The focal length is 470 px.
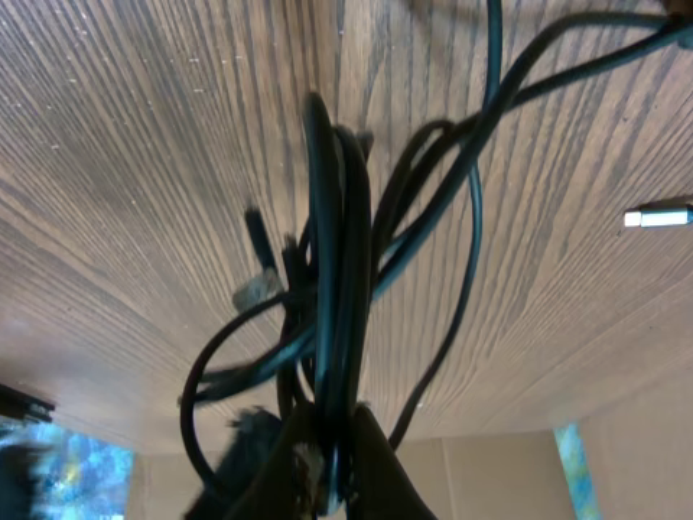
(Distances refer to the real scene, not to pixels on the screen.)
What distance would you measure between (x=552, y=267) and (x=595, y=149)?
11.4 centimetres

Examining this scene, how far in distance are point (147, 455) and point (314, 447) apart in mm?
963

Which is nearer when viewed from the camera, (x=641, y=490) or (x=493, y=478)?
(x=641, y=490)

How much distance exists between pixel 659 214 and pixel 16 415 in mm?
590

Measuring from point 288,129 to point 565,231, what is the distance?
0.172 meters

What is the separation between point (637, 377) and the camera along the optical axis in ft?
1.863

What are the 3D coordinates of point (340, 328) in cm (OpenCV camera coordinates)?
(-0.1, 1.3, 8.8)

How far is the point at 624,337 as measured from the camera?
1.432ft

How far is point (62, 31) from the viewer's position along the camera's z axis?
5.73 inches

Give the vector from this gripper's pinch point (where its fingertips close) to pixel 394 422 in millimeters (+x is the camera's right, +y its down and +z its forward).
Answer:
(77, 217, 629)

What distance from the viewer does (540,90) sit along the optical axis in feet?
0.576

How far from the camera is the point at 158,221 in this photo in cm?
23.6

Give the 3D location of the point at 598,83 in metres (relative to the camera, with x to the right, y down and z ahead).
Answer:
(0.095, -0.066, 0.176)

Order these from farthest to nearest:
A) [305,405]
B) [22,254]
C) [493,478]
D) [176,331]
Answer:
[493,478], [176,331], [22,254], [305,405]

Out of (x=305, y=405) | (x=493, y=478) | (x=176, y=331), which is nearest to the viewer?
(x=305, y=405)

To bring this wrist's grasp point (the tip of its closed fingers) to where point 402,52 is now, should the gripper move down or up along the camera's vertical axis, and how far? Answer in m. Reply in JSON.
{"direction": "up", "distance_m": 0.105}

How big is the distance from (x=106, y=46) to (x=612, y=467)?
851mm

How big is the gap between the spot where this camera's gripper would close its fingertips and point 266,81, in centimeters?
12.4

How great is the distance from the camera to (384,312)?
35.2cm

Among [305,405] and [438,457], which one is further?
[438,457]

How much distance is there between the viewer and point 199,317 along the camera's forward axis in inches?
13.46

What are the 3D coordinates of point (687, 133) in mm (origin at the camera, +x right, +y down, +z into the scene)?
(148, -55, 204)

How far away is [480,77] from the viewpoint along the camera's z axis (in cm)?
17.1

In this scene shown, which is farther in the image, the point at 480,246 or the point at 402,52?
the point at 480,246

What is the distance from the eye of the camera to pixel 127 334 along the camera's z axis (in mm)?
363

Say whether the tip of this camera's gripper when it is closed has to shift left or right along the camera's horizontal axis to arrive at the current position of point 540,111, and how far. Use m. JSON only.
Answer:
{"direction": "right", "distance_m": 0.080}
